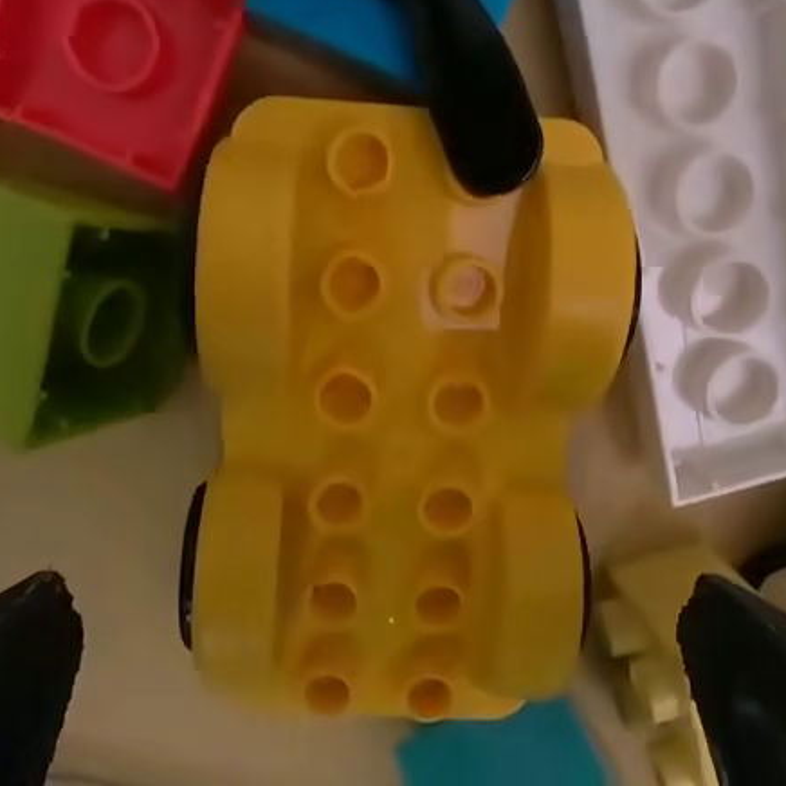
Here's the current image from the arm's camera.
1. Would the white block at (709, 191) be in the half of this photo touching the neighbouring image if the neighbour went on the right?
Yes
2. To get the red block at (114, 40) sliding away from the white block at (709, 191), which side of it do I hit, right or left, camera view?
Right
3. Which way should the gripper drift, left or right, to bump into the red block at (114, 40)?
Left
